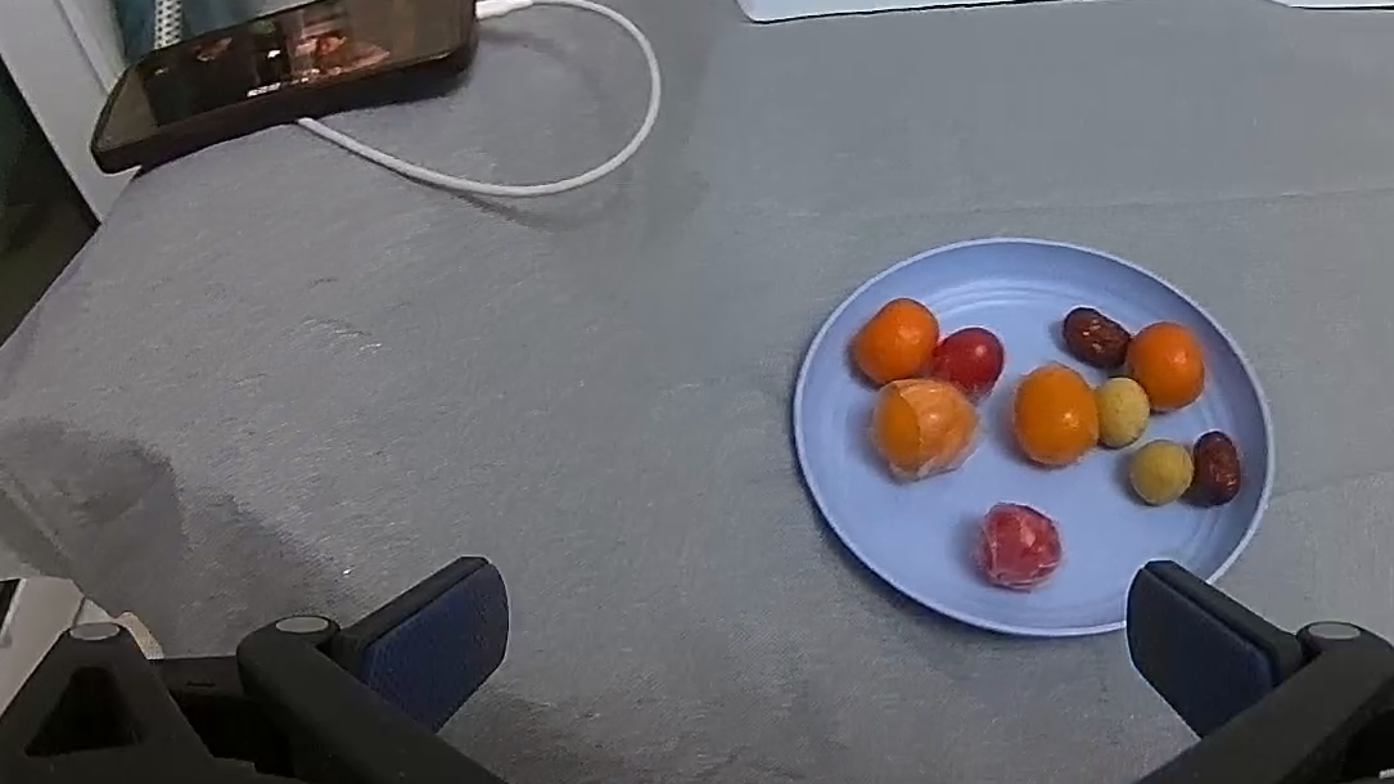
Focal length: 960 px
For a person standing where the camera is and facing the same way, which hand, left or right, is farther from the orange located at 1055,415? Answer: Left
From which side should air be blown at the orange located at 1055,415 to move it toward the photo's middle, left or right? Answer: Right
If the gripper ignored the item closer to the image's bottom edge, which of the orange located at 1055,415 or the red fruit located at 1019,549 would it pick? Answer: The orange
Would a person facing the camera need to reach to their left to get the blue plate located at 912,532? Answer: Yes
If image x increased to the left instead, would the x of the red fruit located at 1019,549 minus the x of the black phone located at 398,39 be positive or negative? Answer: Negative
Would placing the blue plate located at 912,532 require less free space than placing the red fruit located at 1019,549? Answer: No
